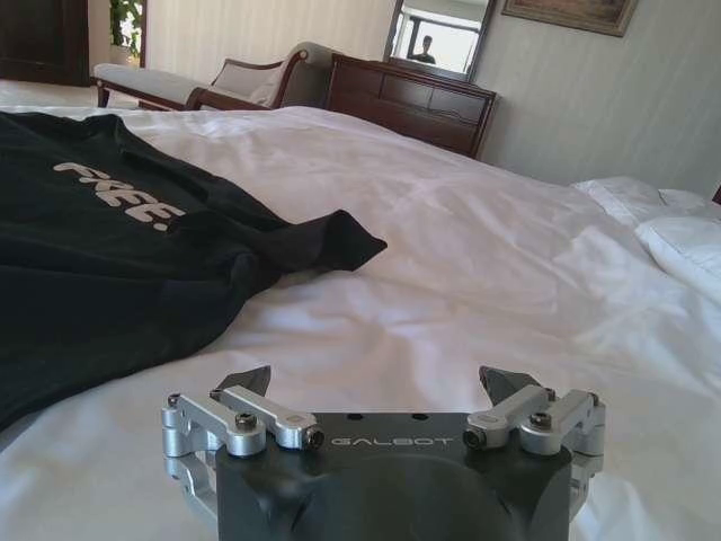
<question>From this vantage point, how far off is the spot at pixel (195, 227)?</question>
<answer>About 14.8 inches</answer>
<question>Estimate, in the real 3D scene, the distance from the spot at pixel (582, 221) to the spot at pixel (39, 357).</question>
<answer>About 35.6 inches</answer>
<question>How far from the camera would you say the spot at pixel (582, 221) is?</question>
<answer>About 34.4 inches</answer>
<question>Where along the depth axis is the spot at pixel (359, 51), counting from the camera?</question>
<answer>About 136.4 inches</answer>
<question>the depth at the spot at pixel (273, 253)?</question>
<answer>About 15.1 inches</answer>
